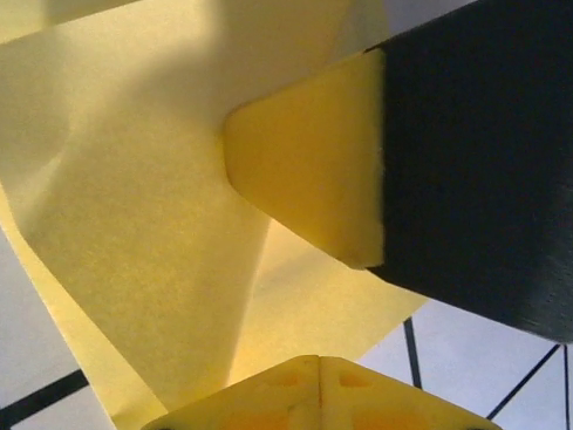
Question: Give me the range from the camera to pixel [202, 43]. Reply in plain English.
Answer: From the viewpoint of this photo, pixel [202, 43] is 3.6 inches away.

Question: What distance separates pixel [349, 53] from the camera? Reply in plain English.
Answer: From where the picture was taken, pixel [349, 53] is about 4.5 inches away.

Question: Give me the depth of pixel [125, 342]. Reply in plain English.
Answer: Measured from the camera, pixel [125, 342] is 3.6 inches away.

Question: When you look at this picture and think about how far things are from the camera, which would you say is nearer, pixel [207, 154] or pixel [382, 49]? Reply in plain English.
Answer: Of pixel [207, 154] and pixel [382, 49], the camera is closer to pixel [382, 49].

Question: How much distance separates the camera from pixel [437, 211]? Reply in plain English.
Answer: The distance from the camera to pixel [437, 211] is 2.6 inches.

